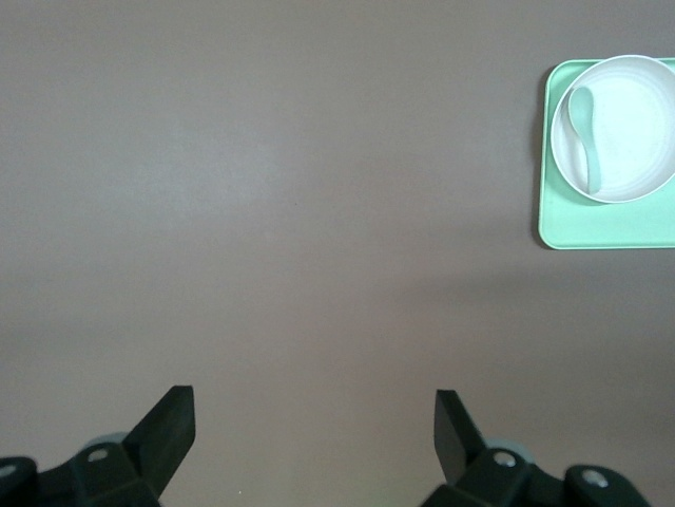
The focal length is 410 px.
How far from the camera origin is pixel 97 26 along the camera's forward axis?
56.9 centimetres

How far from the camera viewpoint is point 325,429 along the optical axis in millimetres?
650

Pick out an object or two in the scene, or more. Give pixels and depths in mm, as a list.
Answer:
- plate [632,126]: 581 mm
- tray [601,227]: 603 mm

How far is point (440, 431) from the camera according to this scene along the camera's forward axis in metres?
0.142

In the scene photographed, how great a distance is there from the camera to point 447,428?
0.431ft

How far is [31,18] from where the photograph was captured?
568 millimetres

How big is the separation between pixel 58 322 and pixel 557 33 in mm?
853

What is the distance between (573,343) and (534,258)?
0.151 metres

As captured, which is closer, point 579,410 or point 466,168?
point 466,168

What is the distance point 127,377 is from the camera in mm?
640

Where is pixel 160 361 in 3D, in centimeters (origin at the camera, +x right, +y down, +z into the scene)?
(-28.2, 16.2, 63.6)

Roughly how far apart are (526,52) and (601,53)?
106mm

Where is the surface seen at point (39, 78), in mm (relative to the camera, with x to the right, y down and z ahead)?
(-430, -256, 579)

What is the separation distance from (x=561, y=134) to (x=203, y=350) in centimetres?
62.3

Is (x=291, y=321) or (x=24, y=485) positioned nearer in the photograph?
(x=24, y=485)

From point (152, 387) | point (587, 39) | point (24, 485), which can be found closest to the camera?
point (24, 485)

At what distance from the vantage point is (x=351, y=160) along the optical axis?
594 mm

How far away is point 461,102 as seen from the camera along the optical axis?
0.583 m
